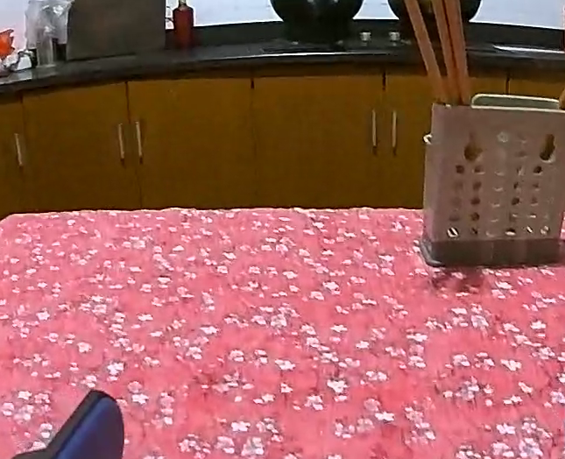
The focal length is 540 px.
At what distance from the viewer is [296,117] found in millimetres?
1549

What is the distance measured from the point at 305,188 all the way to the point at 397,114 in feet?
1.162

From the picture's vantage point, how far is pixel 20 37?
2.039m

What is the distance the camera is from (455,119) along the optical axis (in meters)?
0.407

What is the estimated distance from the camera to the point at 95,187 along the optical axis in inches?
65.01

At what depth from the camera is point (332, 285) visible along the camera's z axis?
17.18 inches

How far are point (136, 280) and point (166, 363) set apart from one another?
13.5 centimetres

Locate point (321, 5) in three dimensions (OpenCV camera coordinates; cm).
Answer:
(10.7, -70.1, 158.5)

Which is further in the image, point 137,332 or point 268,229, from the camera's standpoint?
point 268,229

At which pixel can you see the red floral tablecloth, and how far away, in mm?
(306, 377), 321 mm

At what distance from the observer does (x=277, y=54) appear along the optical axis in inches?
58.42

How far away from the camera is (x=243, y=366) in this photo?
33.4cm

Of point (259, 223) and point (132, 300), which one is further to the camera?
point (259, 223)

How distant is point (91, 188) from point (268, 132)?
59.7 centimetres

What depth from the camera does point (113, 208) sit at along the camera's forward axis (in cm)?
167.4

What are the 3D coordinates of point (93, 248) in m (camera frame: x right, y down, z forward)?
(-0.195, 0.018, 0.529)

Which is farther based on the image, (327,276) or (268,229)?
(268,229)

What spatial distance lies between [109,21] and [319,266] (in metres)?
1.856
